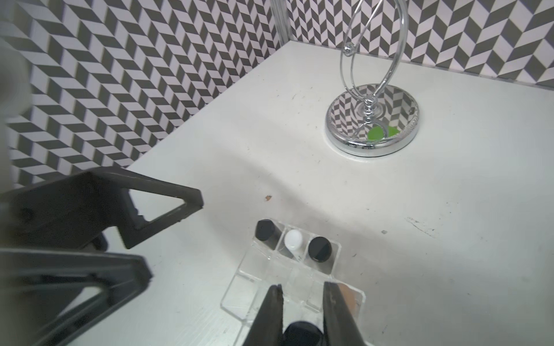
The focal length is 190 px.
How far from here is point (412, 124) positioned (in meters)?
0.285

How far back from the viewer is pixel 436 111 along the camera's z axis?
309 mm

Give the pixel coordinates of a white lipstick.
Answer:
(293,238)

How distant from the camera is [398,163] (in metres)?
0.275

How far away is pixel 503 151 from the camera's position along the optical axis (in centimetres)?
25.1

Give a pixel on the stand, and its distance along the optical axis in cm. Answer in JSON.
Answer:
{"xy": [372, 150], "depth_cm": 28.5}

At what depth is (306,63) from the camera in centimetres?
48.4

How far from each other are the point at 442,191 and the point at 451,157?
57mm

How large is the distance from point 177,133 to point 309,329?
19.01 inches

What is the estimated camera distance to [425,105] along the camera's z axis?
1.057ft

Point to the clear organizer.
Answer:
[239, 293]

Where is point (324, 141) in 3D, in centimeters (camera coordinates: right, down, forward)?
(5.5, -6.3, 32.8)

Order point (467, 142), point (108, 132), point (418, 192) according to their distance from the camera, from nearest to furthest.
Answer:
1. point (418, 192)
2. point (467, 142)
3. point (108, 132)

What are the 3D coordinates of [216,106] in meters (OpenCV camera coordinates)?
(-0.183, -0.171, 0.468)

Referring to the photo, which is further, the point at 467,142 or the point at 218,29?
the point at 218,29

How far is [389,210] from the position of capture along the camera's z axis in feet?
0.795

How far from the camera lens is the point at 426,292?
19.2 cm

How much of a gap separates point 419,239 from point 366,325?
0.105m

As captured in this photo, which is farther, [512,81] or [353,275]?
[512,81]

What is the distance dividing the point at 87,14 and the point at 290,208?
457 mm
